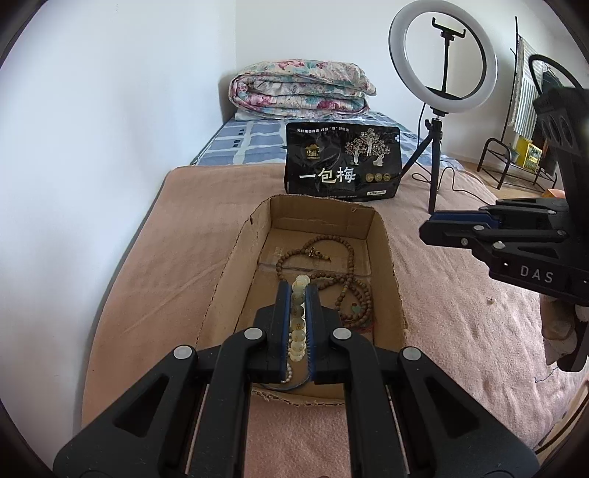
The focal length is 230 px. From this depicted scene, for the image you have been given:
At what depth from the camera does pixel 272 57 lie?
1.17 metres

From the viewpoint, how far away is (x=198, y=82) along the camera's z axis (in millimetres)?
618

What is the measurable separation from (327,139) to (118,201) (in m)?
0.39

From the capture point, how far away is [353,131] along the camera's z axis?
0.38 metres

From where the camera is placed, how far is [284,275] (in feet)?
0.95

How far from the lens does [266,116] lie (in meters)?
1.01

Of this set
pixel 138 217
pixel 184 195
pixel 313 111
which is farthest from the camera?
pixel 313 111

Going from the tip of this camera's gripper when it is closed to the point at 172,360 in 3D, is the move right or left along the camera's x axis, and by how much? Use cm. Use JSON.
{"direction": "left", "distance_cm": 4.1}

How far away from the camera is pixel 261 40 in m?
1.08

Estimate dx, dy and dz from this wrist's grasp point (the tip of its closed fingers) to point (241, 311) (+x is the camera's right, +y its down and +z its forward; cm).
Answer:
(-6.3, 5.8, 11.7)

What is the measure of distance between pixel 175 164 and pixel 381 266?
555 mm

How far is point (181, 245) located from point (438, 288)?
15.69 inches

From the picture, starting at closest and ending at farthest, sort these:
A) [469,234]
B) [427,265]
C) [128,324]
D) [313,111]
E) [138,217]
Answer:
[469,234], [128,324], [427,265], [138,217], [313,111]

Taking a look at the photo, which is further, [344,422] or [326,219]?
[326,219]

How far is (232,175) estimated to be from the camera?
1.660 feet

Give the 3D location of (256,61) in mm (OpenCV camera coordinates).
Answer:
(-258, -1124, 1176)

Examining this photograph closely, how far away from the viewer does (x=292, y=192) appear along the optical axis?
0.41 metres

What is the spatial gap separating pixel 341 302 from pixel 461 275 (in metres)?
0.22

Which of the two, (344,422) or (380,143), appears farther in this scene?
(380,143)

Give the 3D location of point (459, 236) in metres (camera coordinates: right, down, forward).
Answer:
(0.107, 0.003, 0.120)

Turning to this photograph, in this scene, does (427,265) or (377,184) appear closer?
(427,265)

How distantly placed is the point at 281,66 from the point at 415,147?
71.9 centimetres

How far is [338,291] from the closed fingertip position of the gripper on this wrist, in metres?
0.16

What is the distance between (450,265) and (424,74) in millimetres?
1765

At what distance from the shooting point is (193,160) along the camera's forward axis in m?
0.65

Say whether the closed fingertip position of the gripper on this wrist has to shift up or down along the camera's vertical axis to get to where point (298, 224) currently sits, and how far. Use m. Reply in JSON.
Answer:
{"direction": "up", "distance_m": 0.046}

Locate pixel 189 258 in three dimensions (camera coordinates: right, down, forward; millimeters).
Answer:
(-158, 39, 312)
